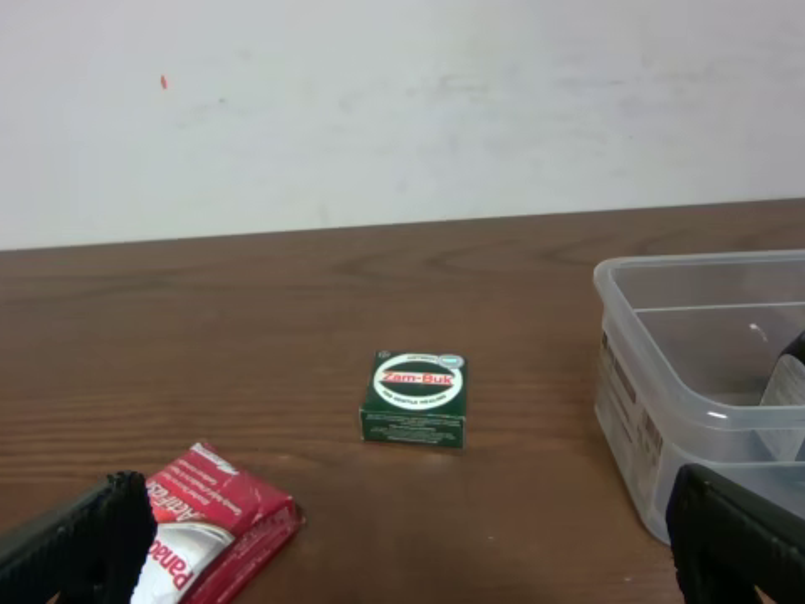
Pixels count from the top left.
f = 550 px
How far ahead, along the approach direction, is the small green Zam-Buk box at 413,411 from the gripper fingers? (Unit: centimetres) Around 19cm
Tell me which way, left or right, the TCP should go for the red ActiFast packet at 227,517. Left
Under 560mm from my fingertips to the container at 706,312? Yes
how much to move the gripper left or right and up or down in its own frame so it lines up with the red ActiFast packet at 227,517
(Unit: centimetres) 8cm to the left; 12cm down
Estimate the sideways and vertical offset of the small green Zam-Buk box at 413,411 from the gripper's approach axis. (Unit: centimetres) 1cm to the right; 13cm down
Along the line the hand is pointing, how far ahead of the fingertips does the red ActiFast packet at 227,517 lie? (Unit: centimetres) Around 11cm
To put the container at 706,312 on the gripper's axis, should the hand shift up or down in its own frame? Down
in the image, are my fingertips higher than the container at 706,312 No
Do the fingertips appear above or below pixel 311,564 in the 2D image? Above
